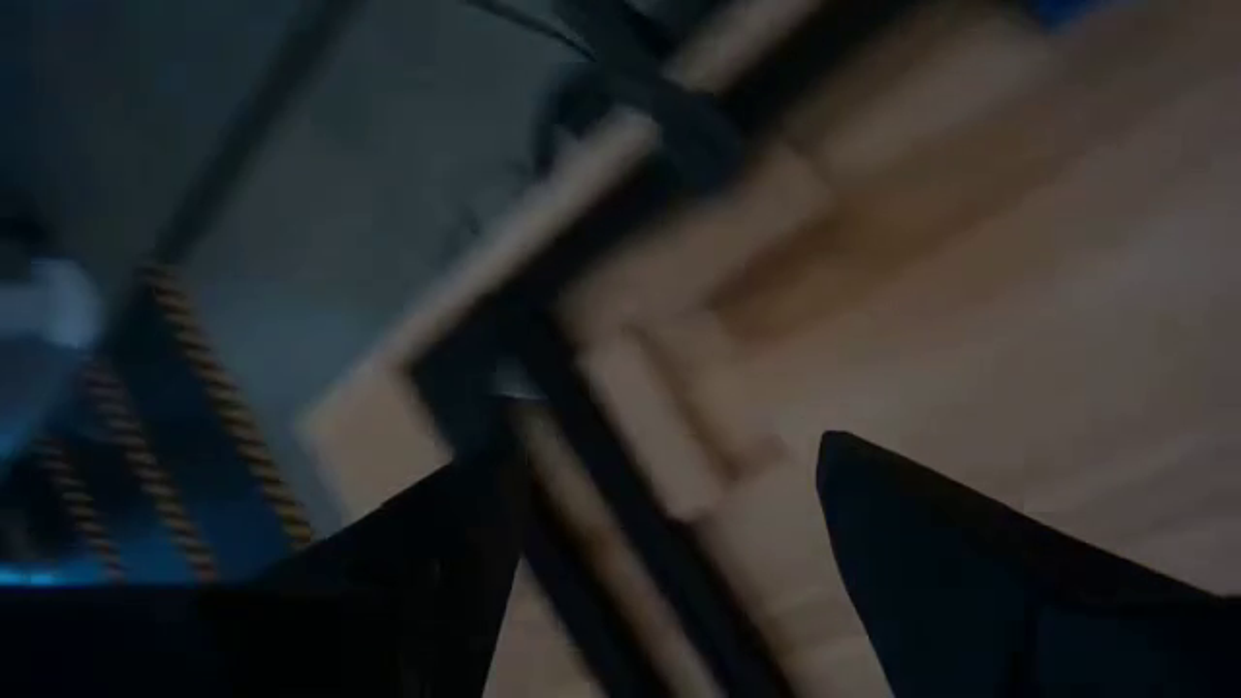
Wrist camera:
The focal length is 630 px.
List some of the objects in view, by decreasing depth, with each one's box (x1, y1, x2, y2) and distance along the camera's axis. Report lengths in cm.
- black metal rail: [411, 314, 671, 698], 27.9 cm
- light wooden block: [582, 335, 725, 520], 25.0 cm
- black metal rail: [516, 318, 793, 696], 24.8 cm
- light wooden block: [558, 143, 832, 341], 23.8 cm
- black clamp: [535, 0, 747, 194], 20.6 cm

